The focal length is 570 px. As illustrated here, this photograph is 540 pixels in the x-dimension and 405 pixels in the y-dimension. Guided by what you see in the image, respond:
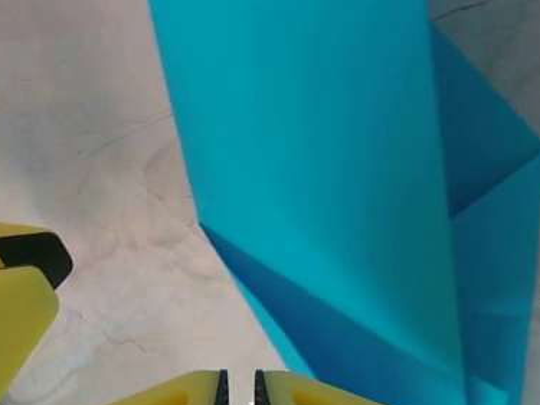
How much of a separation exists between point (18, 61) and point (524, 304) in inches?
7.91

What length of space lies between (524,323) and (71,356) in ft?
0.781

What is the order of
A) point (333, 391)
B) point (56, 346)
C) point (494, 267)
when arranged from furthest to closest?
point (56, 346) > point (494, 267) > point (333, 391)

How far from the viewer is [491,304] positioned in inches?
4.30

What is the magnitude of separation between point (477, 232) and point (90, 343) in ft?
0.680

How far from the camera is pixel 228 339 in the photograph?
0.180 meters

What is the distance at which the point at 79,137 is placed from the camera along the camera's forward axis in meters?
0.204

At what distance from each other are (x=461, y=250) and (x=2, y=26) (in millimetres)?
199

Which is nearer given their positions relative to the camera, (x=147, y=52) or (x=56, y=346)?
(x=147, y=52)

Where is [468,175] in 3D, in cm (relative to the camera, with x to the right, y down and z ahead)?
(3.5, -0.5, 10.4)

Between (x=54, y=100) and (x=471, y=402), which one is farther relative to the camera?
(x=54, y=100)

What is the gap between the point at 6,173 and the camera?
0.879ft

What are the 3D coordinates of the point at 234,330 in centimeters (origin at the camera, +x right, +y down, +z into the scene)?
(-1.1, 3.9, 17.6)

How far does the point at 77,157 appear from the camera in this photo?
8.31 inches

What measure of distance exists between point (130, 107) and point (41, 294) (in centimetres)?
6.3

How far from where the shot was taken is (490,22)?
0.095 meters

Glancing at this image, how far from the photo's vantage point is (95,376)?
0.889 feet

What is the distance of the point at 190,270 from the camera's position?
0.596ft

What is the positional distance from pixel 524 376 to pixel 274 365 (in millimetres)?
74

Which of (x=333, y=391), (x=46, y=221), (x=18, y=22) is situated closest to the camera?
(x=333, y=391)

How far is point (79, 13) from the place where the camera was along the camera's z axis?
0.177 metres

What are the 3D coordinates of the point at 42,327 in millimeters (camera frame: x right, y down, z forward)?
(-61, 33, 147)

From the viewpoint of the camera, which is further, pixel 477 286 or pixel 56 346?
pixel 56 346
